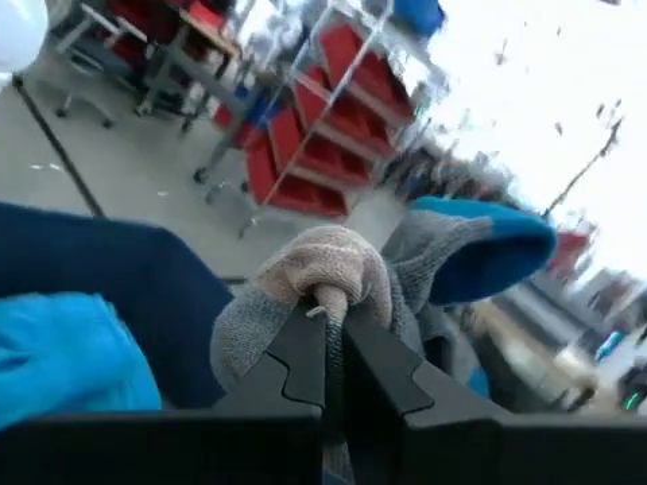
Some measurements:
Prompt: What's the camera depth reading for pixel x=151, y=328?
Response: 0.4 m

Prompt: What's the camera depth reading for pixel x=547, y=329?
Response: 1.9 m

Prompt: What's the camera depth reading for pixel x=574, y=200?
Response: 3.7 m

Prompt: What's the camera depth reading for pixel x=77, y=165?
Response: 2.4 m

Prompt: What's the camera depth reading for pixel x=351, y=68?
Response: 2.8 m

